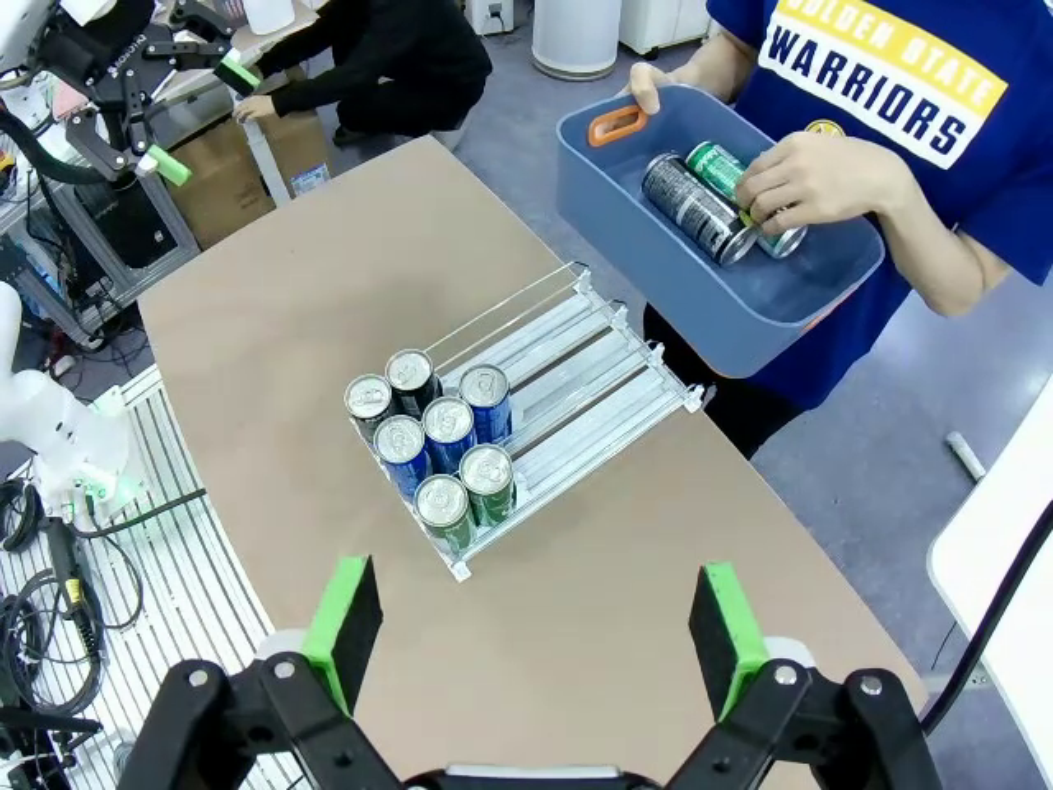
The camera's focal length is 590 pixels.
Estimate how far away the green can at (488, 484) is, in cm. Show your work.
Real size ≈ 4.6 cm
Edges: (467, 488), (514, 480)
Size in the image = √((514 − 467)² + (488 − 480)²) = 48 px
Depth = focal length × real size / size in the image = 590 × 4.6 / 48 = 56.5 cm
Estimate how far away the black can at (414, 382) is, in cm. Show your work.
Real size ≈ 4.8 cm
Edges: (394, 391), (435, 374)
Size in the image = √((435 − 394)² + (391 − 374)²) = 44 px
Depth = focal length × real size / size in the image = 590 × 4.8 / 44 = 64.4 cm
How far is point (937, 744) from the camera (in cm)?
128.7
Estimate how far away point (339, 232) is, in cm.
88.4
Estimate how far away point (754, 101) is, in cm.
58.8
